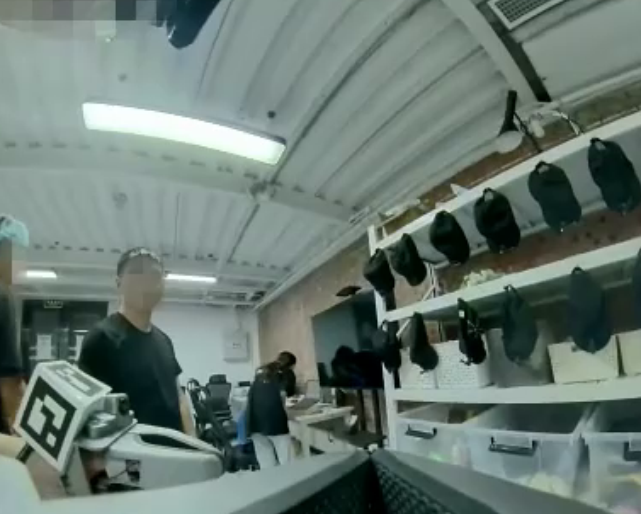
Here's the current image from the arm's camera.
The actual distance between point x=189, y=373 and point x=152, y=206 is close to 3.59 m.
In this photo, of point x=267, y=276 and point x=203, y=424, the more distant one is point x=267, y=276.
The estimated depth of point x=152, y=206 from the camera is 2.70 m.
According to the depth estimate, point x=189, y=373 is 4.74 m from the camera.
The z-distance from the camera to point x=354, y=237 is 2.76 m.
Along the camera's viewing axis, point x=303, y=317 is 3.76 m out.
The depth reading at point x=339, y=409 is 2.22 m.
